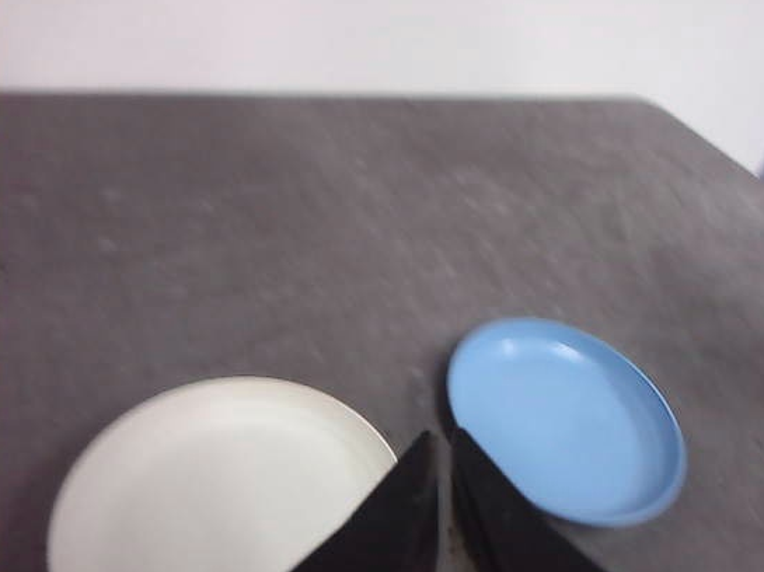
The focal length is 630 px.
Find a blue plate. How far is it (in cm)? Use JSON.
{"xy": [568, 417], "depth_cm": 53.4}
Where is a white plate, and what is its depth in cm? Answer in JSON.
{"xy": [210, 499], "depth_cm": 40.4}
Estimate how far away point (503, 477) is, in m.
0.102
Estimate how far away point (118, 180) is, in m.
0.603
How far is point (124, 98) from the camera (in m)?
0.706
